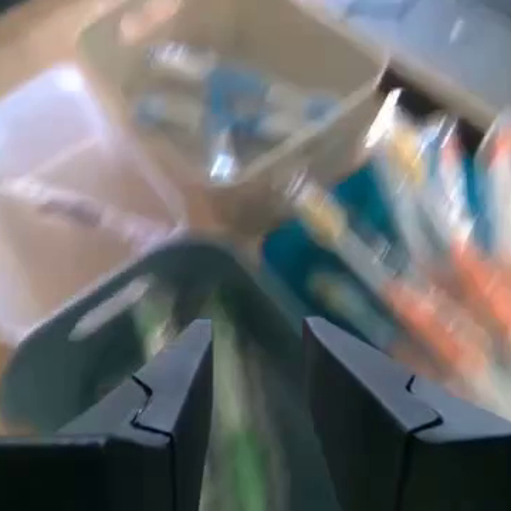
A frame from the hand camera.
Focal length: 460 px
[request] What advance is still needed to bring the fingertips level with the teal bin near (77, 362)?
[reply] Something like 12.5 centimetres.
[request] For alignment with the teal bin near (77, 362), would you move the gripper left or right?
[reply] My answer: left.
